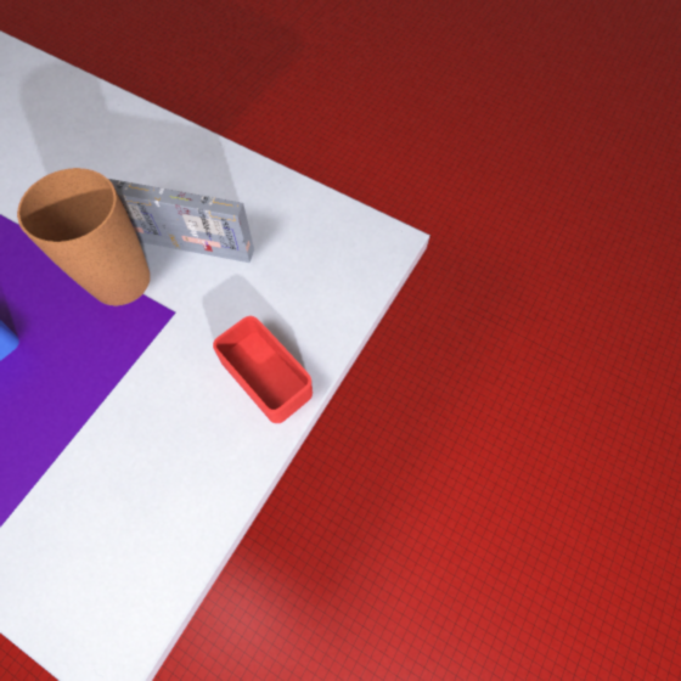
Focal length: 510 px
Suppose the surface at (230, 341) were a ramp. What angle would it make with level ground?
88°
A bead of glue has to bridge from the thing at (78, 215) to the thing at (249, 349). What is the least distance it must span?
10.8 centimeters
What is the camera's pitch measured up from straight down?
25°
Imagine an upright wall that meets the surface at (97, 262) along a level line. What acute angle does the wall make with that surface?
3°
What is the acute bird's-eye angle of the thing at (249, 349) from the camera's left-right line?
48°
